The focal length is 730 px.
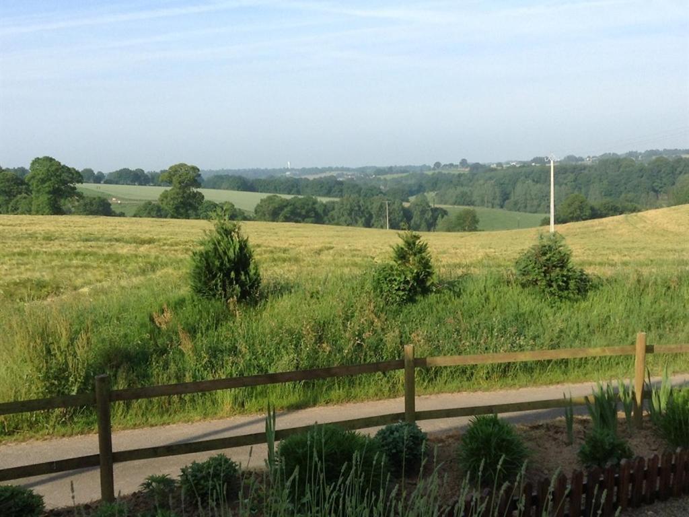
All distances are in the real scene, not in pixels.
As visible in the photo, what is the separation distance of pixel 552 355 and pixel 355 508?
3.45 metres

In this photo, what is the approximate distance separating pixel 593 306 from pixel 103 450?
1017 cm

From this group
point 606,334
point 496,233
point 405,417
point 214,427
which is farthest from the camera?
point 496,233

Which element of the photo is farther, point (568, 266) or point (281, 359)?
point (568, 266)

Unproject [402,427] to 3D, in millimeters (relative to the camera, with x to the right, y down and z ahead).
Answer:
(506, 1471, 6344)

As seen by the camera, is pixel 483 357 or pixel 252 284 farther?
pixel 252 284

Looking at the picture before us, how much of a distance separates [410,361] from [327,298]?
6.06 metres

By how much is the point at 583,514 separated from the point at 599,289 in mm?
9879

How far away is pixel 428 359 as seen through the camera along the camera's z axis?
709cm

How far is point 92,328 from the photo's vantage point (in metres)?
11.5

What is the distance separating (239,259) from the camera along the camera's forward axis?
1291cm

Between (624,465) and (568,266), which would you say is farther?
(568,266)

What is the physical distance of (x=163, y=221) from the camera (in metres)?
59.6

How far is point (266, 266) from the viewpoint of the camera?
23719 millimetres

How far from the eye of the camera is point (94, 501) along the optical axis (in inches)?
236

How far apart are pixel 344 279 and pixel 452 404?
5885mm

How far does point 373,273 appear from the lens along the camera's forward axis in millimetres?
13914

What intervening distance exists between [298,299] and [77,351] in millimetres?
4316

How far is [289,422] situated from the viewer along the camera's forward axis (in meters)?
8.54

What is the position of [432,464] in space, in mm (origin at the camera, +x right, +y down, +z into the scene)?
(768, 1797, 6383)

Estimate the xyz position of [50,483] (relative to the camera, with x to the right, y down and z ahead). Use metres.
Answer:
(-2.70, 2.05, 6.68)

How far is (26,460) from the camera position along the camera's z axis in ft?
24.5

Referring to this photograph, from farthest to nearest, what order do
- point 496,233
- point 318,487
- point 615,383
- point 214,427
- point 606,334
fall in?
1. point 496,233
2. point 606,334
3. point 615,383
4. point 214,427
5. point 318,487
